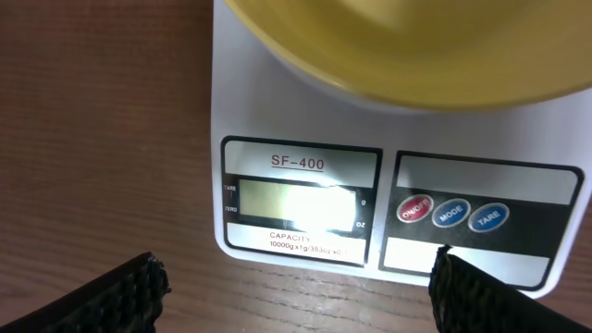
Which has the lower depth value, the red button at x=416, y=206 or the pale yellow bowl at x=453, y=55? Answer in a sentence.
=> From the camera's viewpoint, the closer of the red button at x=416, y=206 and the pale yellow bowl at x=453, y=55 is the pale yellow bowl.
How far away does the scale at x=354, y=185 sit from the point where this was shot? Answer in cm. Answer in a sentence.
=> The scale at x=354, y=185 sits 12.6 cm from the camera.
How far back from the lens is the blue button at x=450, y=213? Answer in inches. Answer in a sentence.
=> The blue button at x=450, y=213 has a depth from the camera of 4.8 in.
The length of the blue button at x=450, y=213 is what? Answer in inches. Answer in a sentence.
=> The span of the blue button at x=450, y=213 along its longest direction is 0.6 in.
